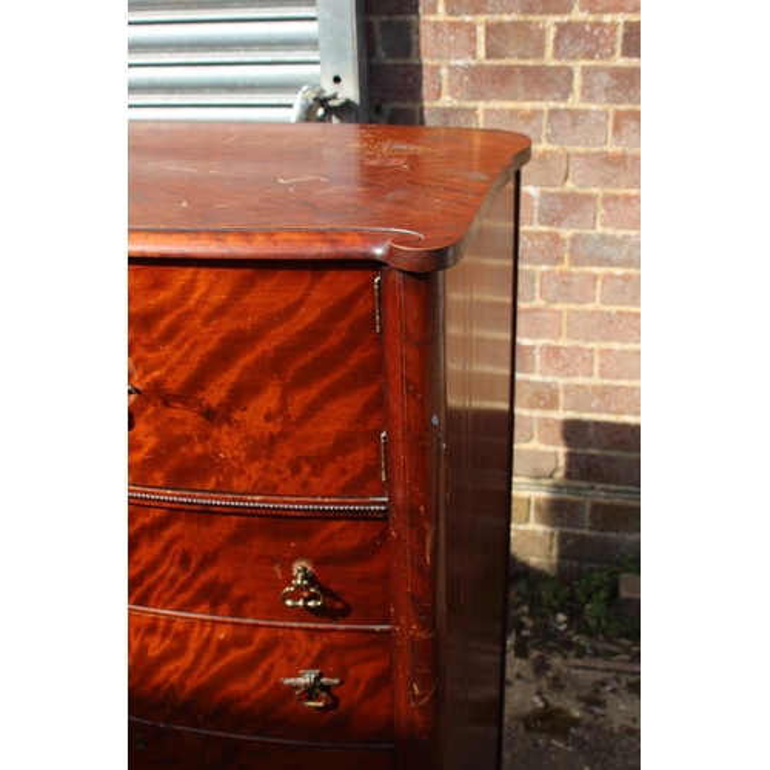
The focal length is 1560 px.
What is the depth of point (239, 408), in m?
1.715
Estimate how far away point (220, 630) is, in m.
1.837
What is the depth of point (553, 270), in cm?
287.1
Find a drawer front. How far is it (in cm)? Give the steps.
Position in the image: (254, 676)
Opposite edges: (131, 664), (390, 695)
Size in the image = √((390 - 131)² + (695 - 664)²) = 261 px
Actual size ≈ 30.9 cm
Depth = focal length · actual size / size in the image = 1560 · 30.9 / 261 = 184.7 cm
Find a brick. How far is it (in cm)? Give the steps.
Position in the image: (510, 82)
Opposite edges: (448, 82), (572, 83)
Size in the image = √((572 - 448)² + (83 - 82)²) = 124 px
Actual size ≈ 21.7 cm
Depth = focal length · actual size / size in the image = 1560 · 21.7 / 124 = 273.0 cm
